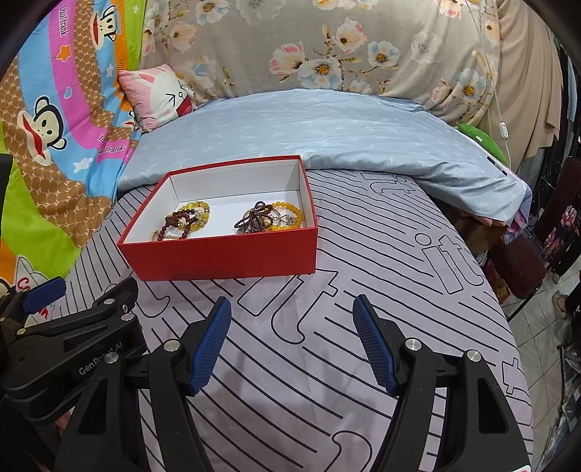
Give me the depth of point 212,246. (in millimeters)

approx. 210 millimeters

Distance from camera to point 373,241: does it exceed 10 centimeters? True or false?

true

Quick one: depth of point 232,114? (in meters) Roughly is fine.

approx. 0.73 meters

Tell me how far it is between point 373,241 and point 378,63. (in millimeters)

approx. 1078 millimeters

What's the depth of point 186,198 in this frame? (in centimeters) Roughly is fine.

approx. 37 centimeters

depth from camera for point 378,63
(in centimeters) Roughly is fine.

approx. 79 centimeters

